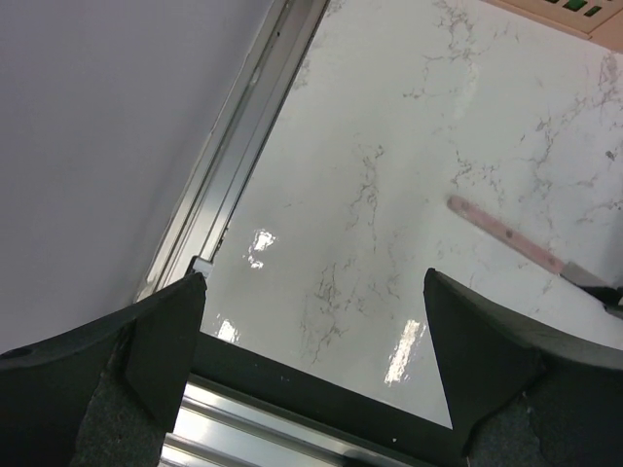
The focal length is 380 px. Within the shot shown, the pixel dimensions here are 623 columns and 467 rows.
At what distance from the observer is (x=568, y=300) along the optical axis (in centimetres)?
33.4

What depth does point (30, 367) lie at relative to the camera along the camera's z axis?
61 mm

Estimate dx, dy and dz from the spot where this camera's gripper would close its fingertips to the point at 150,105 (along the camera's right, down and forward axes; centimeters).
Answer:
(-10.1, -9.9, 8.5)

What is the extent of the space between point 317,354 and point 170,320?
21.0cm

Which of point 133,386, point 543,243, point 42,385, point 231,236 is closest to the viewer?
point 42,385

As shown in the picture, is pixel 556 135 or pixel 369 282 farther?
pixel 556 135

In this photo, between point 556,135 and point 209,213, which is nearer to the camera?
point 209,213

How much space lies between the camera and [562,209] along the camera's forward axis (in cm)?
33.9

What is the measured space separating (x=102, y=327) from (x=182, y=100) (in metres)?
0.208

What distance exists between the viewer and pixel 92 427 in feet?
0.248

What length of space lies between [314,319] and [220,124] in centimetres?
17.9

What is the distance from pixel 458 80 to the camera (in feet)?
1.100

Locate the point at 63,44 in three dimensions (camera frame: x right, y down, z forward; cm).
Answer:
(-11.7, -8.8, 17.5)

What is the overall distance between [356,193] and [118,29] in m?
0.197

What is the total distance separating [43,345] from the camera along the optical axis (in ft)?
0.264

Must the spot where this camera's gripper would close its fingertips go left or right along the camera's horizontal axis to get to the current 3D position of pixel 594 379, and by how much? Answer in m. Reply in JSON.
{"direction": "right", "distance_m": 0.044}

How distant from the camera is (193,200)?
32.1 cm

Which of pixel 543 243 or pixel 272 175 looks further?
pixel 543 243

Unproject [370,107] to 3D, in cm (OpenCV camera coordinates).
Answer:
(4.5, -10.8, 32.4)

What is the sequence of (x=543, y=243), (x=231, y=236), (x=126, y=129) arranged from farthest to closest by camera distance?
(x=543, y=243) > (x=231, y=236) > (x=126, y=129)

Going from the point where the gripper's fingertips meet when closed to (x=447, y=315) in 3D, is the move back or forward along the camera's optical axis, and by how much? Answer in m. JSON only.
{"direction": "back", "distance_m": 0.027}

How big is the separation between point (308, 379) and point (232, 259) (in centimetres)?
11.6

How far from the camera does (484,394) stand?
96 mm

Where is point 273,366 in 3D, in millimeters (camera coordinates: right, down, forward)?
(-35, 106, 308)

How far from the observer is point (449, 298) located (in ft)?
0.398

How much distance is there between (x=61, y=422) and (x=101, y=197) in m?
0.192

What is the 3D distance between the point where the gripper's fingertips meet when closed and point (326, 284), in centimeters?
16.3
